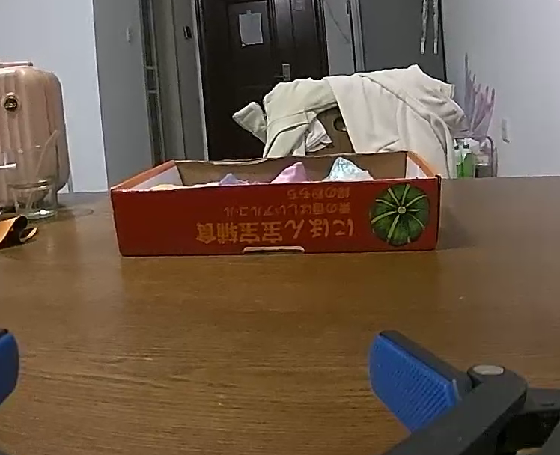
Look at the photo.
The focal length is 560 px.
With the point at (259, 313) set to zero depth, the point at (491, 16) sits at 1.662 m.
Between the point at (317, 167) and the point at (259, 313), the distance is 0.373 m.
The camera sees the point at (290, 43) at a depth of 4.916 m.
The 3D distance between the point at (478, 429) and the point at (491, 16) comes to 2.348 m.
